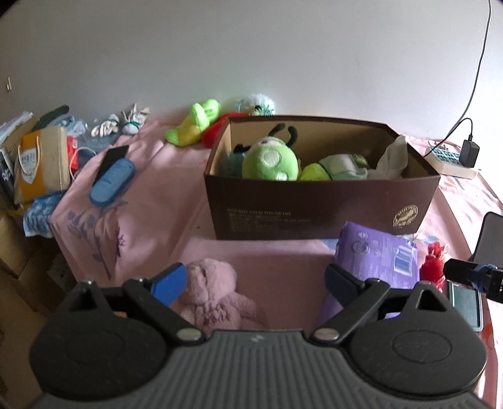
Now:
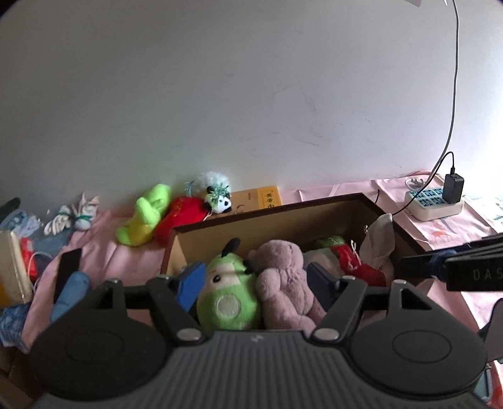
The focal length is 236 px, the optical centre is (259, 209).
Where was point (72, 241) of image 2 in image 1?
[118, 142]
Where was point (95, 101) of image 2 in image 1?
[163, 24]
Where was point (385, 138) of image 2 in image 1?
[417, 100]
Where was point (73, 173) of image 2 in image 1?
[129, 85]
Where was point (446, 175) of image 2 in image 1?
[464, 140]
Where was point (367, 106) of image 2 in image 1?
[404, 69]
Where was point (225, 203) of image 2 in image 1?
hidden
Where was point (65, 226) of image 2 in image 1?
[112, 131]
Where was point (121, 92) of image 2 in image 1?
[189, 20]
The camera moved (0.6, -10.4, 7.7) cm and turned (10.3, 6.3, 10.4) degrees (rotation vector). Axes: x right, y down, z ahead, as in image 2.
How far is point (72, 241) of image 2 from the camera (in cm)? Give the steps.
In image 1: (118, 142)
Lens distortion: too large to triangulate
Estimated depth ≈ 50.8 cm
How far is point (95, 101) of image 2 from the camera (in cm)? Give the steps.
In image 1: (163, 24)
Lens distortion: too large to triangulate
Estimated depth ≈ 46.0 cm
